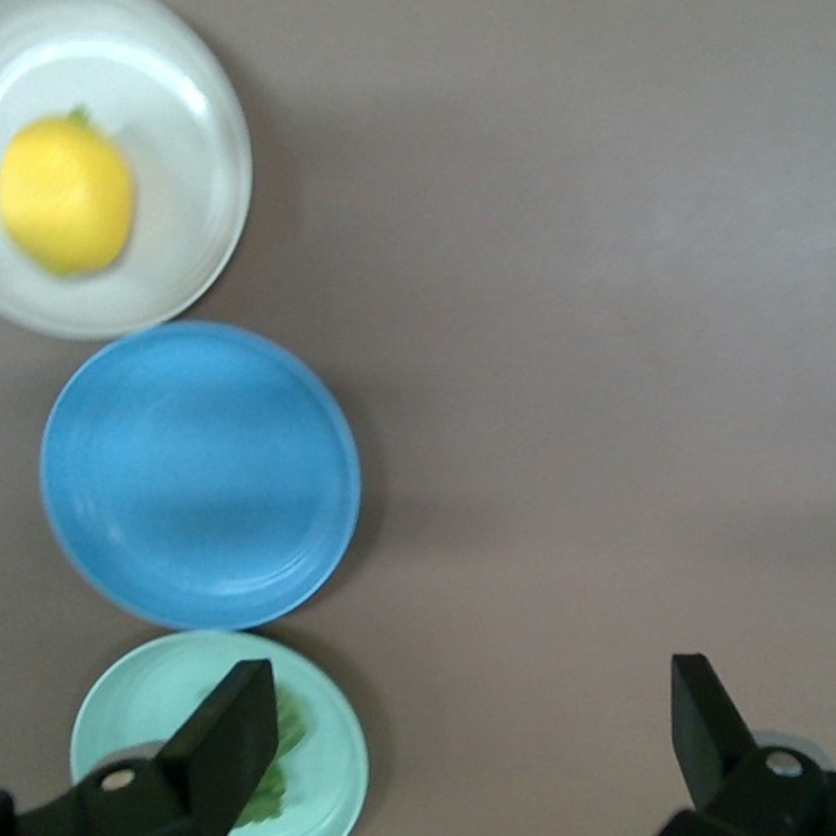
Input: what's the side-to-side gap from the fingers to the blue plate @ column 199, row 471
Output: That's 196 mm left.
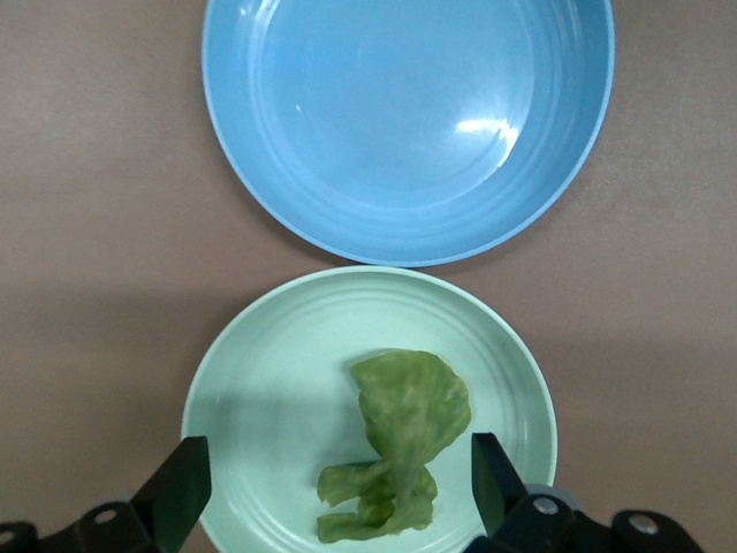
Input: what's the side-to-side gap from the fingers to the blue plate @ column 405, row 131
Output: That's 30 mm right.
